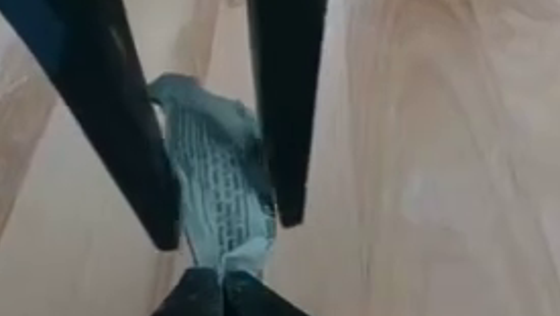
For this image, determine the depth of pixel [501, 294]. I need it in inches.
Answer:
6.7in.
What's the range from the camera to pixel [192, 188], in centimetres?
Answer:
11.6cm.
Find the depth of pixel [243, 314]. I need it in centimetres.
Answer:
8.7cm.
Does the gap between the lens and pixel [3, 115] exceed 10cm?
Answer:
Yes.
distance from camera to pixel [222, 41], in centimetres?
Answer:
23.7cm.
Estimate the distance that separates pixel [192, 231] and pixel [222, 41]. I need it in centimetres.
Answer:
13.5cm.
